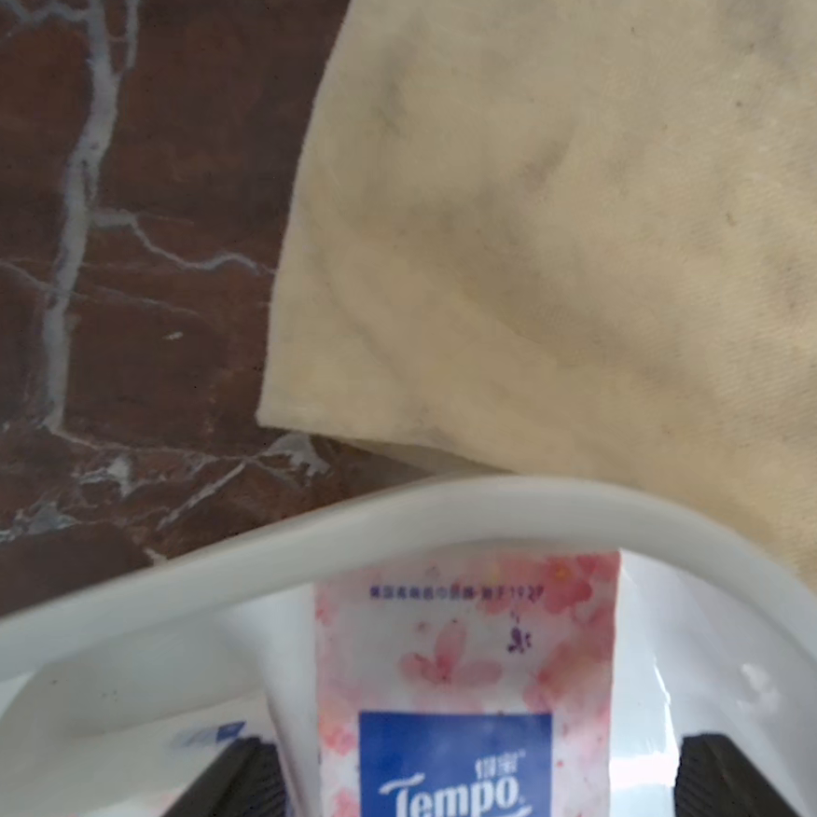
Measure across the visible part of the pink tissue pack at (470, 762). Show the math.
Real size ≈ 4.9 cm
Edges: (320, 762), (608, 762)
Size in the image = 608 − 320 = 288 px
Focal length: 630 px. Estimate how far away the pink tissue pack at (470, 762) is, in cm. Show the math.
Distance = focal length × real size ÷ size in the image = 630 × 4.9 ÷ 288 = 10.7 cm
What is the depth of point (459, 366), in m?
0.123
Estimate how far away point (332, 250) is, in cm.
12.0
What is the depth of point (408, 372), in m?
0.123
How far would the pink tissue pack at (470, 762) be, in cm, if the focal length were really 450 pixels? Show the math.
Distance = focal length × real size ÷ size in the image = 450 × 4.9 ÷ 288 = 7.7 cm
